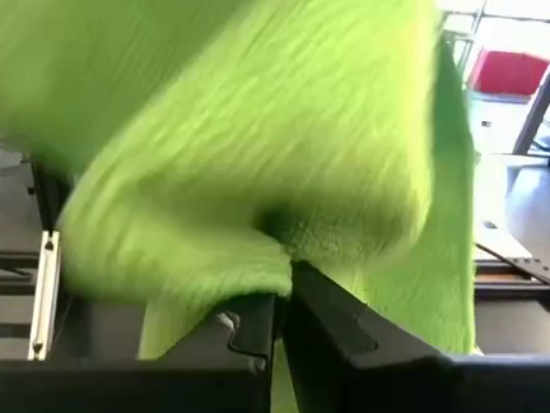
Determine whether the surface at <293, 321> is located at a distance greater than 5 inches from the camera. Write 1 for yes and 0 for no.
0
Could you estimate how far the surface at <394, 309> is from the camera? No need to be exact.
Roughly 5 inches.
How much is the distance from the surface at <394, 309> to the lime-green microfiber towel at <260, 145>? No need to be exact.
Roughly 3 inches.
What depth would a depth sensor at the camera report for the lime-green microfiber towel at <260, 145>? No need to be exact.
Roughly 3 inches.
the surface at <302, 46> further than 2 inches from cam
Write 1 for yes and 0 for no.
1
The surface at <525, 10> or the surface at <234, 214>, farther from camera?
The surface at <525, 10>.
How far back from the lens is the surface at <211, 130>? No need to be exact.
Roughly 3 inches.
